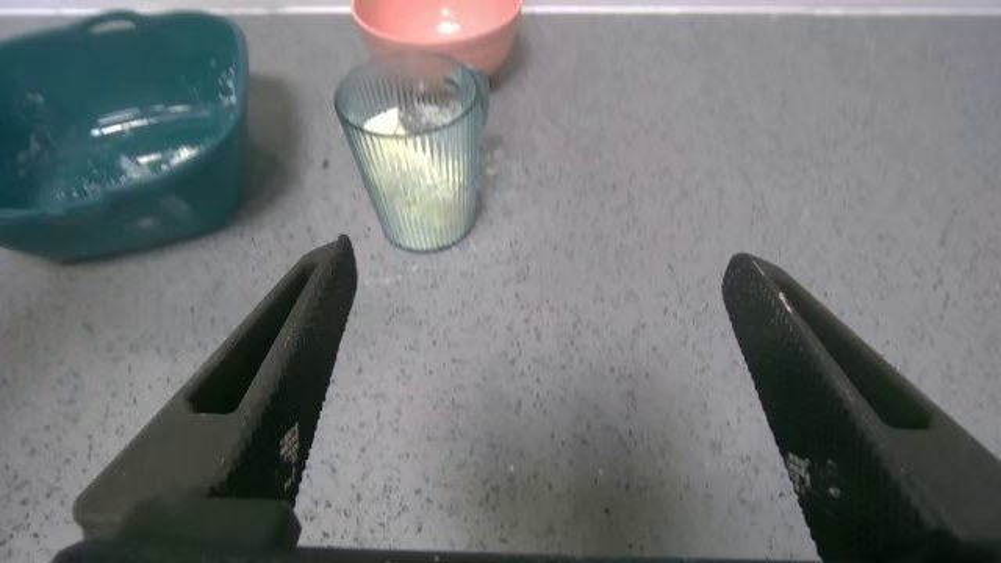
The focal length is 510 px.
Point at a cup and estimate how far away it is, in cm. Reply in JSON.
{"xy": [412, 154], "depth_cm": 28.9}
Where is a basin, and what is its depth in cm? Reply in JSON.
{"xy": [63, 219], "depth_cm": 29.5}
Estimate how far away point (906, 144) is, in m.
0.428
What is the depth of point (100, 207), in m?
0.295
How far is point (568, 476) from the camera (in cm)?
27.3
